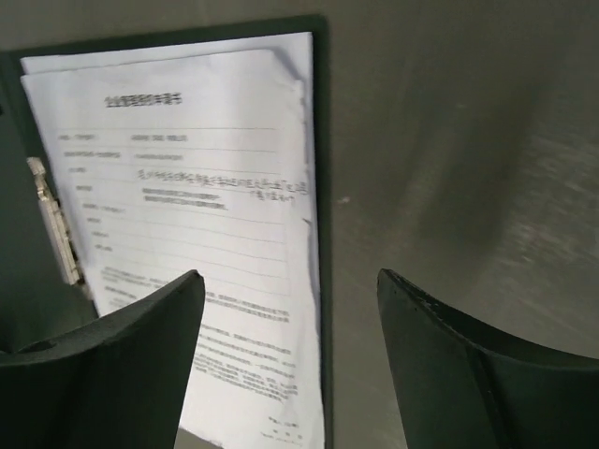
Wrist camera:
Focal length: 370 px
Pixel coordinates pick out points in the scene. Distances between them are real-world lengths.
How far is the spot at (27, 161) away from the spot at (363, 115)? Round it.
Approximately 28 cm.
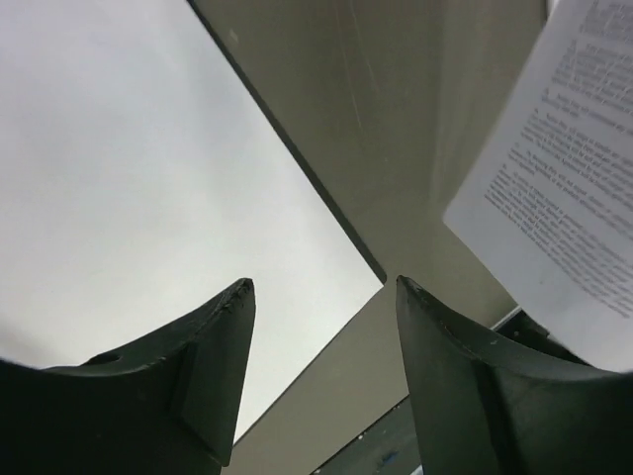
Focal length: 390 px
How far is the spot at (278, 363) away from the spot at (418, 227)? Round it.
Approximately 18 cm.
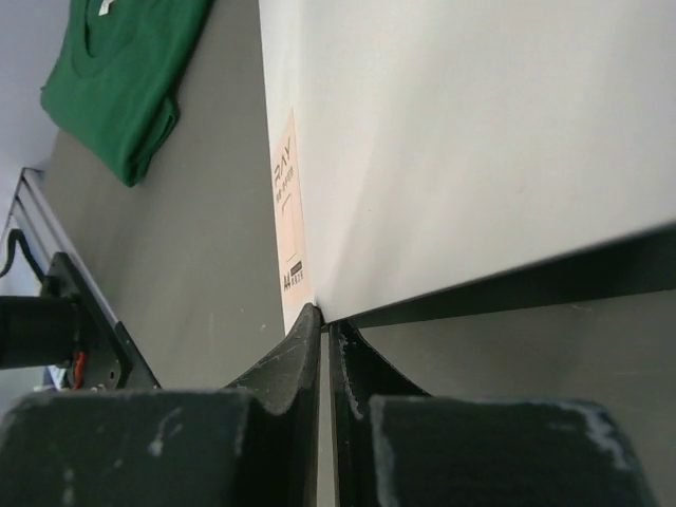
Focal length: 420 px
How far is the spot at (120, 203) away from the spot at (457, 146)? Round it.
Approximately 36 cm.
